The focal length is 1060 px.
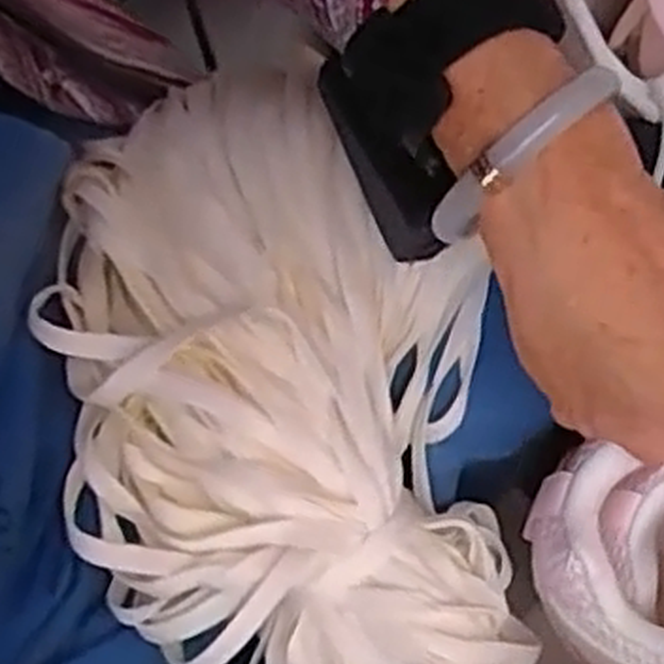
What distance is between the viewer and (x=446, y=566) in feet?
1.14

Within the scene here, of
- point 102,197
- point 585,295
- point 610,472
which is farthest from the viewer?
point 102,197

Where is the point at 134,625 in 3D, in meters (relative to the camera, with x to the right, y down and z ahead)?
(-0.063, 0.095, 0.350)

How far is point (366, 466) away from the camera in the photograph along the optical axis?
0.34 m

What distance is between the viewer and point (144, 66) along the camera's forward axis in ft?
1.38

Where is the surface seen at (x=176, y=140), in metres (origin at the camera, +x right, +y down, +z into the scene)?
(-0.057, -0.071, 0.402)

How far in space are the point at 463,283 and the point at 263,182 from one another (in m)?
0.08

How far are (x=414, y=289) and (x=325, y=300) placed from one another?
0.03m

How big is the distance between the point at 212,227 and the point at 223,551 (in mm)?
112

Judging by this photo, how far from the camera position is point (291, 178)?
1.260ft

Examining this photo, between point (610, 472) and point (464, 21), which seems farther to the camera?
point (610, 472)

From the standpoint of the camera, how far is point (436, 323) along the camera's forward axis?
37.3 cm

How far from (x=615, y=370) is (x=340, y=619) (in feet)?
0.41

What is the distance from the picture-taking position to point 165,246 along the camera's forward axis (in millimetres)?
365

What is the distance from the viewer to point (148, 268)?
0.36 meters

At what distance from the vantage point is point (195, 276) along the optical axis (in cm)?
35.7

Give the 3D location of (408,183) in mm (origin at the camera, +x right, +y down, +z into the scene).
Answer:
(24, -46, 329)

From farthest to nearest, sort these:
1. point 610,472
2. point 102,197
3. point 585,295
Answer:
point 102,197 > point 610,472 > point 585,295

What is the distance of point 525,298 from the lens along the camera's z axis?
291mm

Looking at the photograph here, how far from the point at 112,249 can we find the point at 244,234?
45mm

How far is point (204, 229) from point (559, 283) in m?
0.14

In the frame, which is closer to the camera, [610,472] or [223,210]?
[610,472]

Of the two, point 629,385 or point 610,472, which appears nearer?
point 629,385
